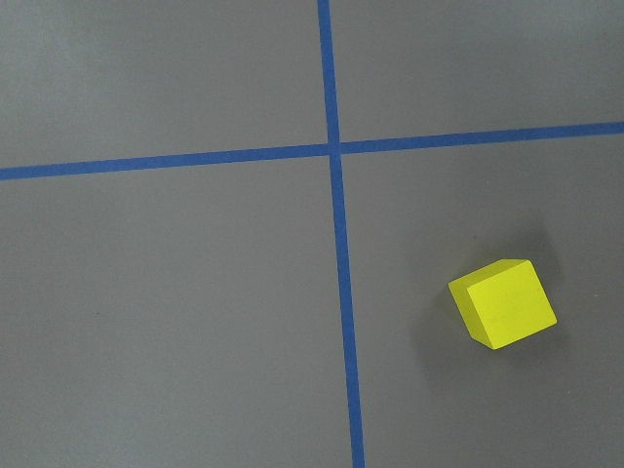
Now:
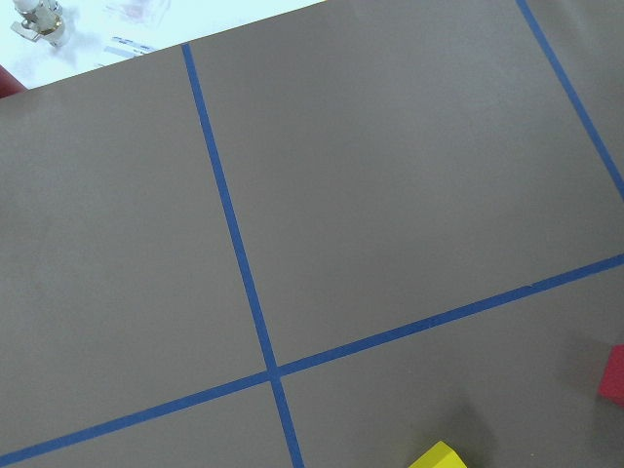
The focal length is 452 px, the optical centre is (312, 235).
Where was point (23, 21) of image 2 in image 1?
out of view
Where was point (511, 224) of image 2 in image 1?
out of view
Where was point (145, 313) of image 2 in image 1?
[200, 48]
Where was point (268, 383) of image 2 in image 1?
[327, 157]
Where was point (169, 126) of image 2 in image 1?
out of view
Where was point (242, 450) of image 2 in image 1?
[284, 221]
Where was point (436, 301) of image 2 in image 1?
[539, 113]
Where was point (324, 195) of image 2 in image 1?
out of view
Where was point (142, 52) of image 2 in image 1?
out of view
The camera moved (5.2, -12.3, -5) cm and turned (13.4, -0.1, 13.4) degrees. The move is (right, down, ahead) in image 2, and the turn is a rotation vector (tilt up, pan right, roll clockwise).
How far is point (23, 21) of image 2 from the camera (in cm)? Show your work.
In image 1: out of view, so can't triangulate
Depth ≈ 58.8 cm
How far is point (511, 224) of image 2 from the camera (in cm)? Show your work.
In image 1: out of view, so can't triangulate
Depth ≈ 47.4 cm
